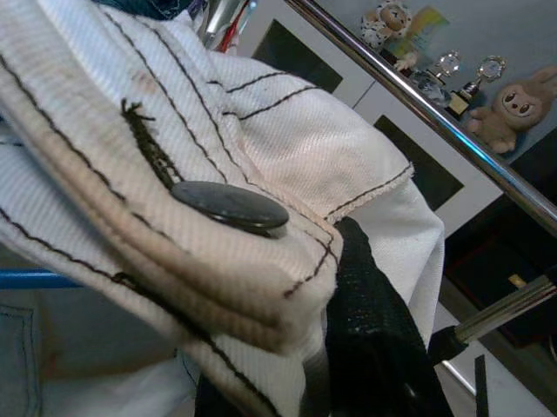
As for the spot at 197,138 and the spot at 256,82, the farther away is the spot at 256,82.
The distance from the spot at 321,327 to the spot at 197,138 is 42 millimetres.
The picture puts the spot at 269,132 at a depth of 93 millimetres.
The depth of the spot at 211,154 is 69 millimetres.
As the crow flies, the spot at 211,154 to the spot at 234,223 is 16 millimetres.
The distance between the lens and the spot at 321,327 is 61 millimetres.
